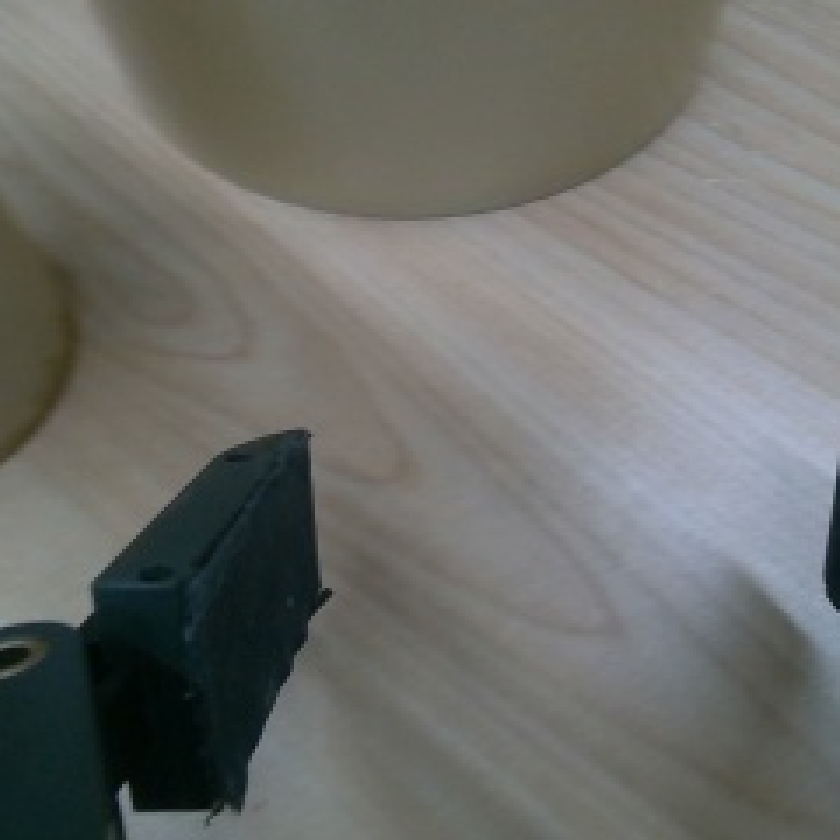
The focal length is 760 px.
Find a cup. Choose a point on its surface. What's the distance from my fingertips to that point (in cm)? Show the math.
Where the fingertips would meet: at (566, 463), depth: about 11.2 cm
Cup: at (369, 106), depth: about 12.2 cm
Ahead = object depth - fingertip depth = 12.2 - 11.2 = 1.0 cm
Right of the fingertips: about -3.1 cm
Down from the fingertips: about -5.7 cm
Total distance = sqrt(ahead^2 + right^2 + down^2) = sqrt(1.0^2 + (-3.1)^2 + (-5.7)^2) = 6.6 cm
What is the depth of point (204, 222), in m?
0.145
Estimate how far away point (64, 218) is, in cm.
14.4
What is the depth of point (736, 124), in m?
0.162
